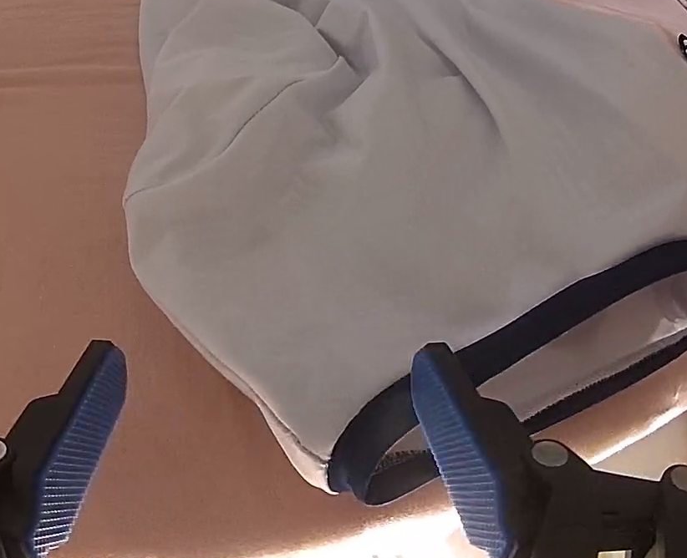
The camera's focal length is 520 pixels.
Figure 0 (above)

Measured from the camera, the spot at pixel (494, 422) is 0.087m away.
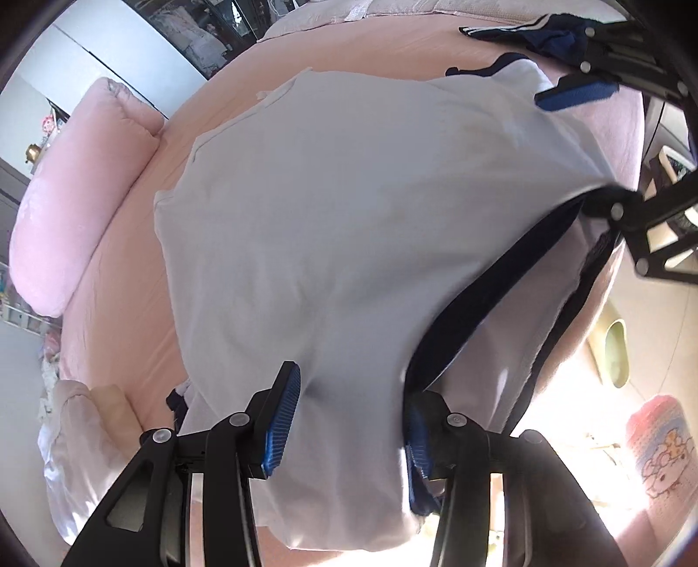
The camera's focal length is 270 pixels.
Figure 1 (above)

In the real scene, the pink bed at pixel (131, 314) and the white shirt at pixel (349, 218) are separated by 0.350m, point to point.
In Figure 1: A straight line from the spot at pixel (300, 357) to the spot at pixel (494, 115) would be 0.199m long.
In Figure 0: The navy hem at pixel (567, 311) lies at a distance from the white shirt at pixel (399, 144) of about 0.084m.
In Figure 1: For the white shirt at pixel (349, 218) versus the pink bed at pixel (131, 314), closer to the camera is the white shirt.
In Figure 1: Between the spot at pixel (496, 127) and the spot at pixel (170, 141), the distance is 0.837m.
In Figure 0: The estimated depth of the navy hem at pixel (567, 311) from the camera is 0.151m.
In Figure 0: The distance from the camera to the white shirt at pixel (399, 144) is 0.182m.
